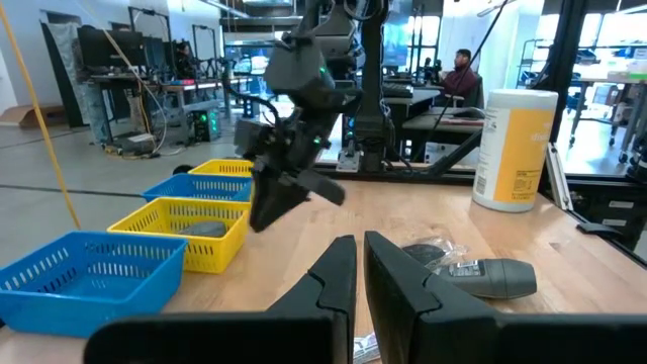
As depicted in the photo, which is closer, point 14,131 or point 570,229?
point 570,229

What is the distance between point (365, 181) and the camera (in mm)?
732

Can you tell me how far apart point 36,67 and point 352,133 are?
5167 mm

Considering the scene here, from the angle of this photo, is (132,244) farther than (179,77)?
No

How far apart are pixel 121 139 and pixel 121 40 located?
1.123 metres

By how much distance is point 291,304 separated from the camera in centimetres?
6.1

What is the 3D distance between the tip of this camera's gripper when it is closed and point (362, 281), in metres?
0.298

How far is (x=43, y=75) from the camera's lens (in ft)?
13.691

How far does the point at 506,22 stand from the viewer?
3.661 m

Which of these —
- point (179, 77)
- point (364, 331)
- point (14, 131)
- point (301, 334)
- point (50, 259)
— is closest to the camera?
point (301, 334)

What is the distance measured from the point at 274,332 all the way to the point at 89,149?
16.202ft

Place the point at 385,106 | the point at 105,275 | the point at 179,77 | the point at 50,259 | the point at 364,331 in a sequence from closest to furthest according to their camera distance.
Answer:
the point at 364,331, the point at 50,259, the point at 105,275, the point at 385,106, the point at 179,77

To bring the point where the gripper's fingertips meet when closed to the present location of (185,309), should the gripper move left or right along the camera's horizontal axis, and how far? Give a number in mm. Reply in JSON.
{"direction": "left", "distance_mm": 160}

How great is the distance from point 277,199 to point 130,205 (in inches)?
100.17

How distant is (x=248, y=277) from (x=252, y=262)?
0.033 m

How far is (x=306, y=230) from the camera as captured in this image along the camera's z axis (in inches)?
20.24

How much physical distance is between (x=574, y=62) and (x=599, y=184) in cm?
26.7

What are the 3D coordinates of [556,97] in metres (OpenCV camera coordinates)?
(0.379, -0.146, 0.534)

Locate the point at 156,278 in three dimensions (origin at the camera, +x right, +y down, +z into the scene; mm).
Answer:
(-166, 90, 318)

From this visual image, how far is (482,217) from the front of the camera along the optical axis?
55.7 cm

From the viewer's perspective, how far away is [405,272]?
7.6 centimetres

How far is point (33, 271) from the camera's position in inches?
13.28

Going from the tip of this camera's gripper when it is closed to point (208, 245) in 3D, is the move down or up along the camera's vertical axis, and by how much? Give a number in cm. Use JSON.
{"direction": "down", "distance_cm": 5.1}

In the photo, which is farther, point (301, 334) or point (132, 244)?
point (132, 244)

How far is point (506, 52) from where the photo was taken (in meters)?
3.713

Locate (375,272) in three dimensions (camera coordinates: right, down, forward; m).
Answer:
(0.013, 0.023, 0.087)

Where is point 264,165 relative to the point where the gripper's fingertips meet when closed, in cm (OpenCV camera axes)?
(-8.0, -4.3, 26.4)
